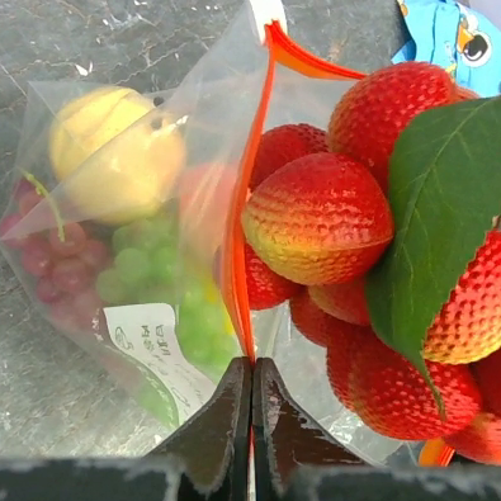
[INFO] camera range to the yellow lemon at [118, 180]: 274 mm
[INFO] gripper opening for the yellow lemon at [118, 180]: 73 mm
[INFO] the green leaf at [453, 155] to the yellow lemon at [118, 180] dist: 205 mm
